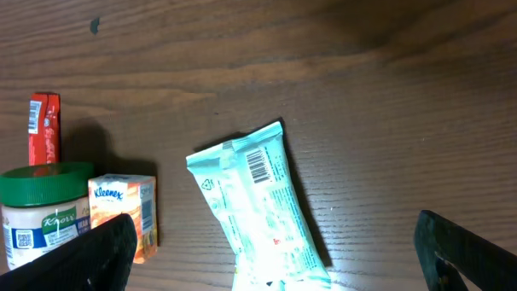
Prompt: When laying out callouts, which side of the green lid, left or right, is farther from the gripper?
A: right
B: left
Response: B

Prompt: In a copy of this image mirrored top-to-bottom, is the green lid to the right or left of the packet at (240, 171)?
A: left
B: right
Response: A

